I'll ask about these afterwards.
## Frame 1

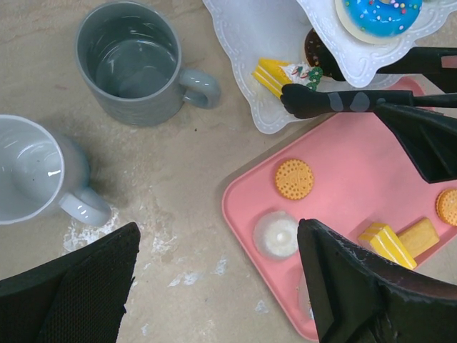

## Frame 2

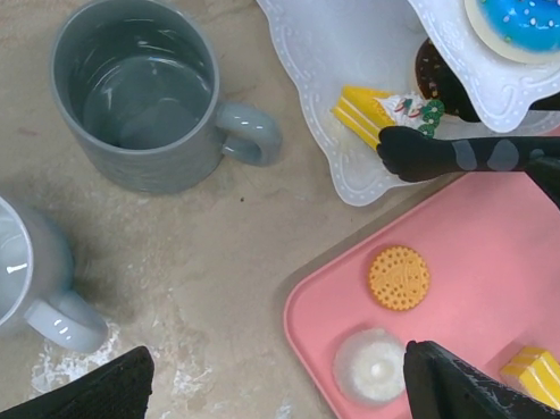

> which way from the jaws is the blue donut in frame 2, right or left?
Right.
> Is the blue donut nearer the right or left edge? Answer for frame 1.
Right.
